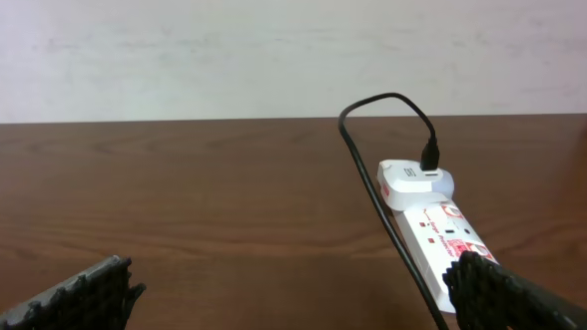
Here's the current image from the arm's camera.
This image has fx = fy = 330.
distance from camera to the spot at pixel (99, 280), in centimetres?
The depth of the spot at pixel (99, 280) is 8.2cm.
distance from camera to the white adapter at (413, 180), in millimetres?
The camera is separated from the white adapter at (413, 180) by 340mm.
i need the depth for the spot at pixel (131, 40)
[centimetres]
In this image, the depth of the spot at pixel (131, 40) is roughly 54.3cm.
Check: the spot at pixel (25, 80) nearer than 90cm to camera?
yes
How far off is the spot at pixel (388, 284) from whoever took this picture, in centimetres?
From the viewpoint of this photo, the spot at pixel (388, 284) is 28.8cm away.
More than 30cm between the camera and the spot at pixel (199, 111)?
yes
